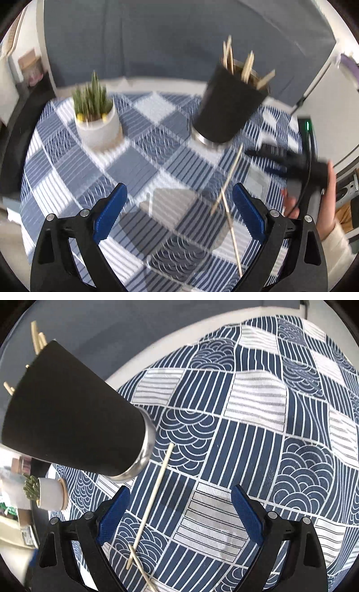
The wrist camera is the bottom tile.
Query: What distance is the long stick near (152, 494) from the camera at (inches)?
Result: 5.9 inches
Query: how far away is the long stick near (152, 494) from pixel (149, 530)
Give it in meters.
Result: 0.046 meters
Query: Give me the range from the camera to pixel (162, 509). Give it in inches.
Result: 5.7 inches
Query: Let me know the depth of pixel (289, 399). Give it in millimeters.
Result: 119 millimeters
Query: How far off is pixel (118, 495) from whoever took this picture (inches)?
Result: 3.6 inches
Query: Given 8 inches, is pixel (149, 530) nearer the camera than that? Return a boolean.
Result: true
